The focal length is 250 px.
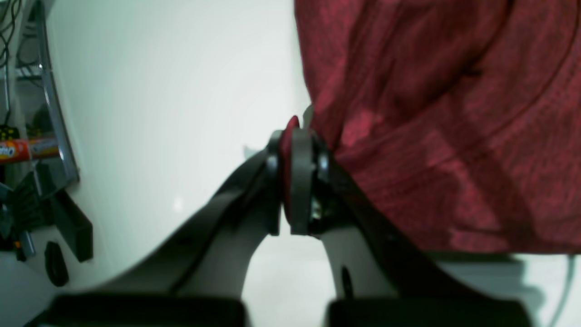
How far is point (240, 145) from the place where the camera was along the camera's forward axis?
0.198 m

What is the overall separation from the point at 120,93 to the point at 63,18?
21.6 centimetres

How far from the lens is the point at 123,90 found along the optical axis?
11.57 inches

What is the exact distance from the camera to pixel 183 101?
0.763 feet

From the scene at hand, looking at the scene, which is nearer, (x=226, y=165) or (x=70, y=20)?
(x=226, y=165)

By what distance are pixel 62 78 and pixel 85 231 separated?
0.860 ft

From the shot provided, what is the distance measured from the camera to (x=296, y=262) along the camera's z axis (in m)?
0.183

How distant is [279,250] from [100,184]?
340 millimetres

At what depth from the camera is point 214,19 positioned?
7.69 inches

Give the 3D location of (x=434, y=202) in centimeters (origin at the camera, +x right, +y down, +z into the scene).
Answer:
(7.5, 2.0, 13.3)

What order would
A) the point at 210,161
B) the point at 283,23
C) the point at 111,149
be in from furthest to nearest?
1. the point at 111,149
2. the point at 210,161
3. the point at 283,23

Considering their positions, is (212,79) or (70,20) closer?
(212,79)

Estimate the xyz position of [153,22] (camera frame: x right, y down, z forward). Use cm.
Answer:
(-14.0, -14.2, 24.2)

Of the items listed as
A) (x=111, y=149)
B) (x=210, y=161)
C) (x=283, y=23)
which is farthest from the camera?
(x=111, y=149)

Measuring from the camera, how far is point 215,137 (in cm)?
21.4

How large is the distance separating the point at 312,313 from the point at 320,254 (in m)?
0.048

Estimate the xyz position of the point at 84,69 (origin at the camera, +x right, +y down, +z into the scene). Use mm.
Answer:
(-305, -139, 352)

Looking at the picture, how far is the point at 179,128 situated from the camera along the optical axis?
0.241 metres

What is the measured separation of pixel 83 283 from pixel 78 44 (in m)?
0.474

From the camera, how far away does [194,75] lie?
218 mm

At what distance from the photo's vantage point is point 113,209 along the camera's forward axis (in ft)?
1.183

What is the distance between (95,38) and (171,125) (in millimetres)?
201
